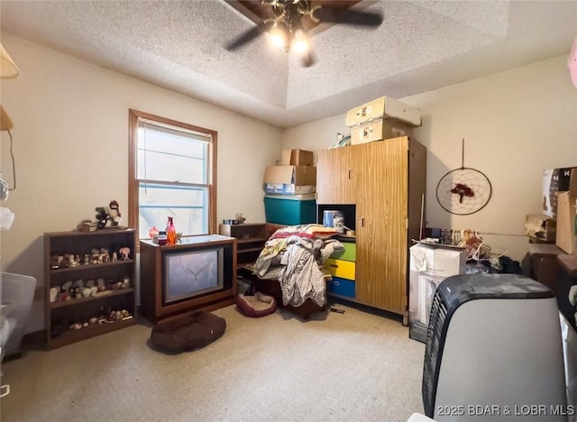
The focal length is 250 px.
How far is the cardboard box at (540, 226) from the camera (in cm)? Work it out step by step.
Opposite edges: (524, 228), (556, 228)
Real size ~ 25.2 cm
Size in the image = 556 - 524 = 32 px
Depth = focal length * real size / size in the image = 250 * 25.2 / 32 = 196.9 cm
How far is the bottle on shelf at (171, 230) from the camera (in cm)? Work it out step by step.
Opposite edges: (170, 216), (172, 244)
Real size ~ 29.4 cm
Size in the image = sqrt((172 - 170)**2 + (244 - 216)**2) = 28 px
Depth = focal length * real size / size in the image = 250 * 29.4 / 28 = 262.5 cm
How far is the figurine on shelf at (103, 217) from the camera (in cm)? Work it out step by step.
Opposite edges: (100, 206), (104, 228)
Real size ~ 20.6 cm
Size in the image = sqrt((104 - 100)**2 + (228 - 206)**2) = 22 px
Depth = focal length * real size / size in the image = 250 * 20.6 / 22 = 234.1 cm
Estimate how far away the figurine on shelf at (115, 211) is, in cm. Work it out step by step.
Opposite edges: (112, 199), (118, 226)
Real size ~ 26.3 cm
Size in the image = sqrt((118 - 112)**2 + (226 - 199)**2) = 28 px
Depth = focal length * real size / size in the image = 250 * 26.3 / 28 = 234.8 cm
